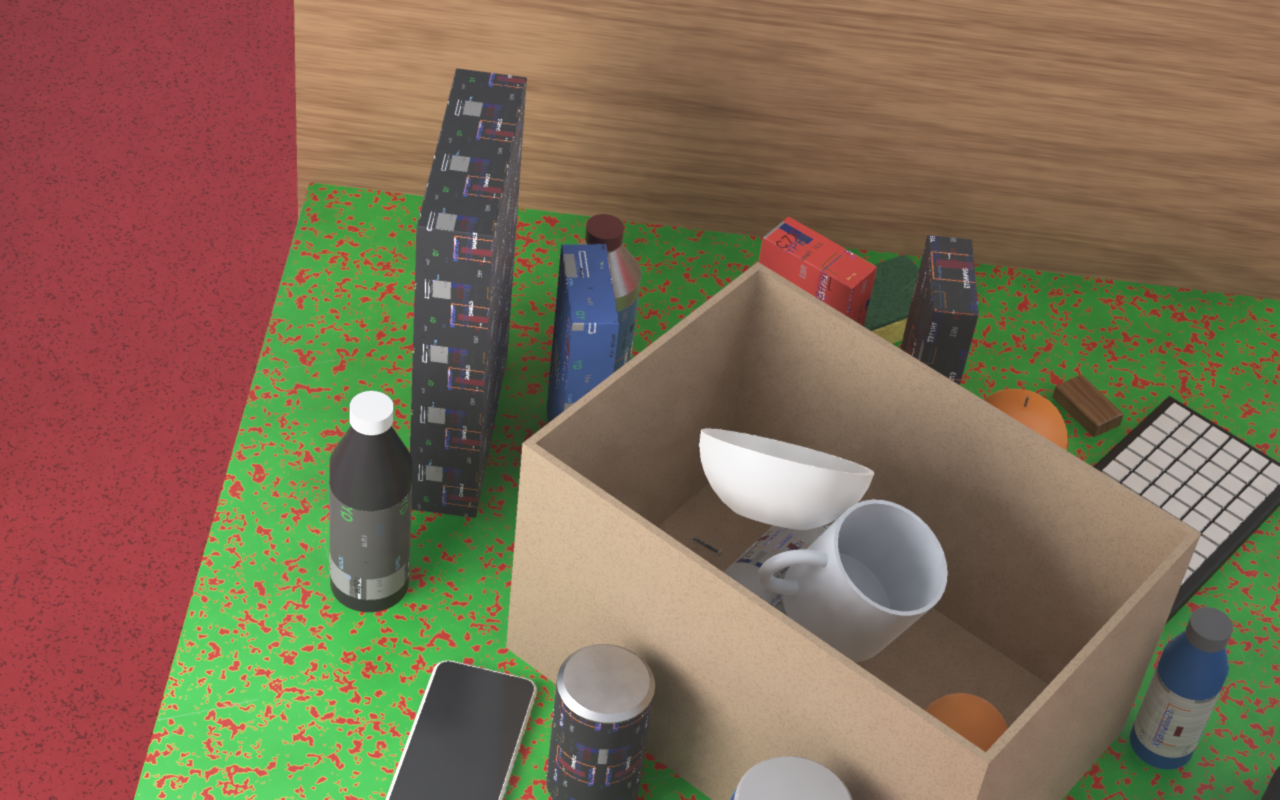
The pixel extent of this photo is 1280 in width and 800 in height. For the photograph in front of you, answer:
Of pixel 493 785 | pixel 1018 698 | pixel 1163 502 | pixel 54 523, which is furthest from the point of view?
pixel 54 523

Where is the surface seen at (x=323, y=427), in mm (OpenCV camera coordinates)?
(-254, 22, 1848)

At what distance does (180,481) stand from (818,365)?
1200 millimetres

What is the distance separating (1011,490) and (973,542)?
0.072 m

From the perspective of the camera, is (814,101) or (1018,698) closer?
(1018,698)

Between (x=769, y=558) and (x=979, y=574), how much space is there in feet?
0.769

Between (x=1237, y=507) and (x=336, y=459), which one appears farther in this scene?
(x=1237, y=507)

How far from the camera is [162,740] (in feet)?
5.322

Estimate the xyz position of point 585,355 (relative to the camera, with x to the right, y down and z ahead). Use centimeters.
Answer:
(-4.1, -3.3, 172.2)

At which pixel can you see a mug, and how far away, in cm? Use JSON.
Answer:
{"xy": [875, 565], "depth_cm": 163.0}

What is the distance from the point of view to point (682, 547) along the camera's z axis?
1500mm

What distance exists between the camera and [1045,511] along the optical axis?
163.1 cm

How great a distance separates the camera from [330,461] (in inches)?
64.62

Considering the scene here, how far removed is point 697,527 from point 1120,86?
1.694 ft

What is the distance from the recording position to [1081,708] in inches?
60.59

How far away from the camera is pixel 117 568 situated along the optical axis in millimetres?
2598

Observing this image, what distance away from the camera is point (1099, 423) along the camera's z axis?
1910 mm

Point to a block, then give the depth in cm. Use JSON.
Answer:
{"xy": [1087, 405], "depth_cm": 192.3}

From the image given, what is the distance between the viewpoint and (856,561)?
163.5cm
